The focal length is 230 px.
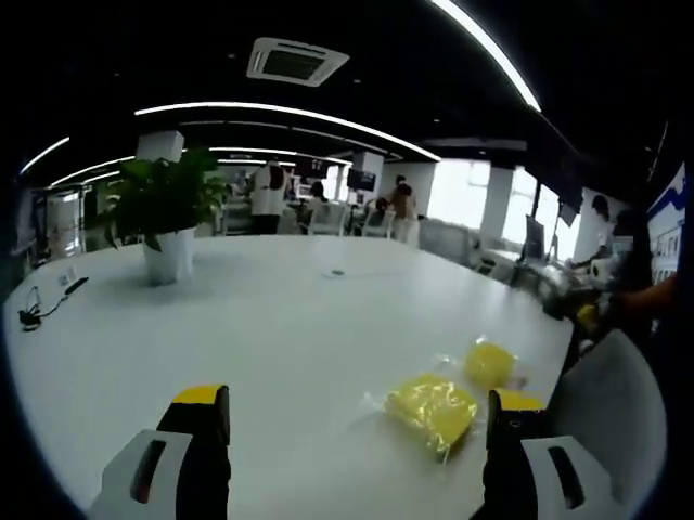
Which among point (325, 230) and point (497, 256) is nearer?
point (497, 256)

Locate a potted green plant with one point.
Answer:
[163,211]

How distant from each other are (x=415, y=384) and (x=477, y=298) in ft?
1.694

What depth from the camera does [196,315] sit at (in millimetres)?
332

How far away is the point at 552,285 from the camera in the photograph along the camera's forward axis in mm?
703

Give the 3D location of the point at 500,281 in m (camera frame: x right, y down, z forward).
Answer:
(1.432, -0.024, 2.008)

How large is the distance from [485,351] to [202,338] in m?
0.431

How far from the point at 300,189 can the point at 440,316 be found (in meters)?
3.335

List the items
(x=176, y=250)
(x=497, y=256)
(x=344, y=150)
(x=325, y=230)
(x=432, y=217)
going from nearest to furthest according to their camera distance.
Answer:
1. (x=176, y=250)
2. (x=497, y=256)
3. (x=325, y=230)
4. (x=432, y=217)
5. (x=344, y=150)

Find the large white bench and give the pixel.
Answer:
[271, 325]

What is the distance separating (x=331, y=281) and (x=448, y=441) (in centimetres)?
48.5

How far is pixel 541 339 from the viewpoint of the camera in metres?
0.425

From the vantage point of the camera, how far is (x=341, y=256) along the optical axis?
0.841 metres

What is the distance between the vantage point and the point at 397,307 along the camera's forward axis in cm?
50.4

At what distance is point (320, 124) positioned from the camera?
4158 millimetres

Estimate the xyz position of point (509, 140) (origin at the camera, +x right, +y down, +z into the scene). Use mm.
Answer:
(2679, -2553, 2831)

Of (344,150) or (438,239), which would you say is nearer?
(438,239)

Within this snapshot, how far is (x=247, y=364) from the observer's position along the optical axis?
263 mm

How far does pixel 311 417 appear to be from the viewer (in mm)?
209
